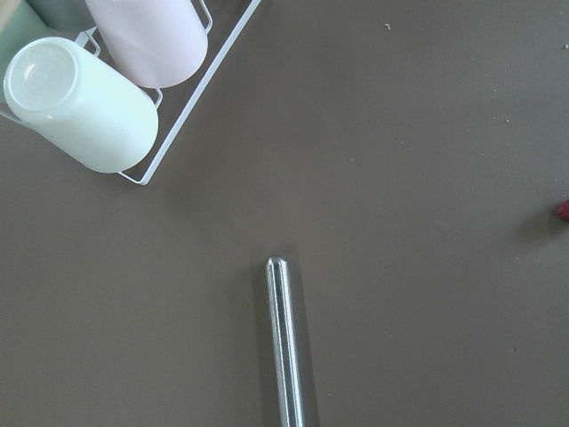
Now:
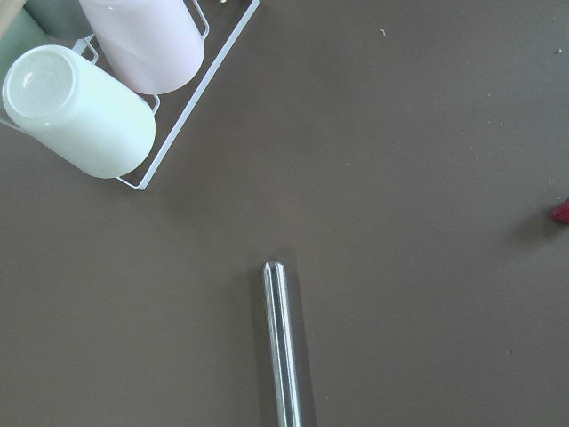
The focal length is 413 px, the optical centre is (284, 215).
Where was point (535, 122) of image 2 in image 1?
[541, 118]
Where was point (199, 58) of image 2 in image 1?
[203, 51]
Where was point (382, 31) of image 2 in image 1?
[387, 25]
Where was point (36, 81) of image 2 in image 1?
[38, 73]
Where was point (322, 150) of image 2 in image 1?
[326, 146]
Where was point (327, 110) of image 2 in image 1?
[331, 105]
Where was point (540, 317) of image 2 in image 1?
[545, 315]
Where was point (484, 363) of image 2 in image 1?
[488, 361]
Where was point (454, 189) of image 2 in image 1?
[459, 186]
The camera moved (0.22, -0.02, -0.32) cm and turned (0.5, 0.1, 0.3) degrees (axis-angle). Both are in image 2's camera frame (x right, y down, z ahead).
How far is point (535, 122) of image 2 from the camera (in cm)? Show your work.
Match in image 1: (541, 118)
Lens distortion: small
With the camera's turn undone = (541, 118) rotated by (-0.5, -0.1, -0.3) degrees = (539, 121)
Disparity in x = 539 - 535 = 4 px, too small to triangulate
Estimated depth ≈ 40.7 cm
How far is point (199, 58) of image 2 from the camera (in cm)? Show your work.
Match in image 1: (203, 51)
Lens distortion: small
With the camera's turn undone = (203, 51) rotated by (-0.5, -0.1, -0.3) degrees = (202, 56)
Disparity in x = 202 - 199 = 3 px, too small to triangulate
Estimated depth ≈ 32.8 cm
